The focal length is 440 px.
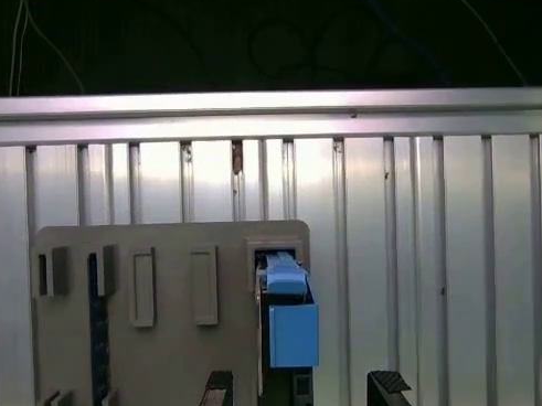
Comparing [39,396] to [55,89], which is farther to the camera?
[55,89]

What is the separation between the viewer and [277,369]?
186mm

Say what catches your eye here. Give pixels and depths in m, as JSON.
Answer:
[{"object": "disk", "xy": [289, 323], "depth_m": 0.182}, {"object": "holder", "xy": [166, 391], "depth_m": 0.329}]

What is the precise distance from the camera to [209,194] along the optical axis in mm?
343

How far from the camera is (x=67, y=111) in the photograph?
1.118 ft

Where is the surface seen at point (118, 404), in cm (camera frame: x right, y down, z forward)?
(-11.6, 15.3, 32.6)

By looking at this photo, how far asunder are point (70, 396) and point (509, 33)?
53.38 inches

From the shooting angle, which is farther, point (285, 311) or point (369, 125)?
point (369, 125)

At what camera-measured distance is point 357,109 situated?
350mm

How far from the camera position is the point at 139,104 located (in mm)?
343

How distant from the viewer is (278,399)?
0.609ft

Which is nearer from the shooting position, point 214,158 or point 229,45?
point 214,158

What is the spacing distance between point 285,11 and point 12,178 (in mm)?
1022

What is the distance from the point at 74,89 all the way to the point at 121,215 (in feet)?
3.264

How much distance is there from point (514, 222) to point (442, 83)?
96.5 cm

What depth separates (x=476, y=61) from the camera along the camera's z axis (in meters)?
1.214

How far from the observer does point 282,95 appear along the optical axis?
0.346 meters

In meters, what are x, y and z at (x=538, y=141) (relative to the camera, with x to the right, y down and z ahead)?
(0.218, -0.050, 0.355)
